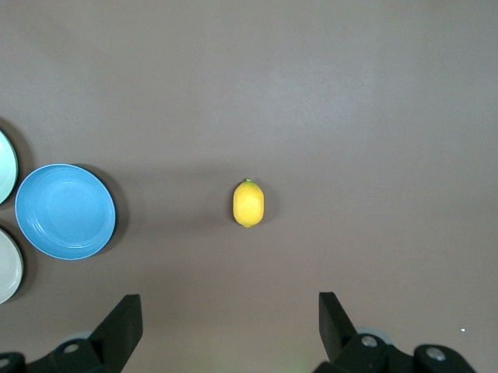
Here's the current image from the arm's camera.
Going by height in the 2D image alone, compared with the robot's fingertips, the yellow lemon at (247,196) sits higher.
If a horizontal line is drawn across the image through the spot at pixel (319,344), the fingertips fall above it.
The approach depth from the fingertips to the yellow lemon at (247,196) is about 0.392 metres.
